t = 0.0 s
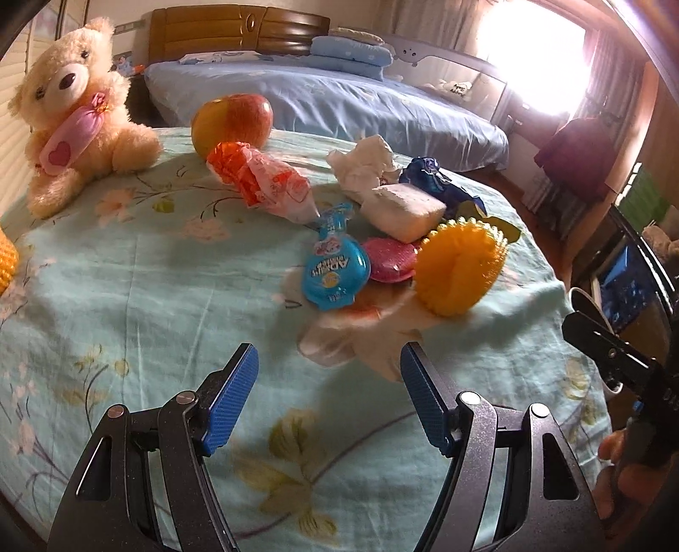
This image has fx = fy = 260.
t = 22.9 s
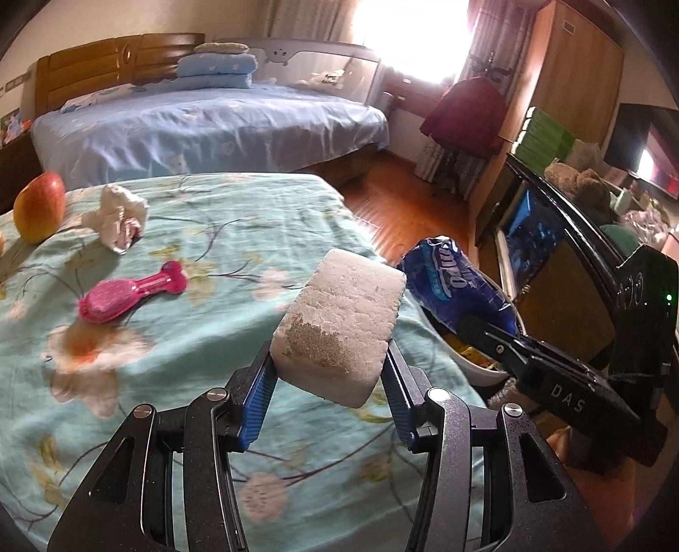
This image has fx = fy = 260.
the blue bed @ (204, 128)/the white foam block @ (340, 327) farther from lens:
the blue bed
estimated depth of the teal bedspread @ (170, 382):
143 mm
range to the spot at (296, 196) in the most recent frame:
355 mm
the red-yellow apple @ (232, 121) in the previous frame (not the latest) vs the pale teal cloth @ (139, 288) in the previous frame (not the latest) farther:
the red-yellow apple
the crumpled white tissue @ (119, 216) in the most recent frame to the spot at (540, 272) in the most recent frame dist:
784 mm
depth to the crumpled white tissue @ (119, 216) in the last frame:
195 mm
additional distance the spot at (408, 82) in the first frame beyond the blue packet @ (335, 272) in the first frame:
1537 mm
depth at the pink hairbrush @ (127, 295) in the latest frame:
168 mm
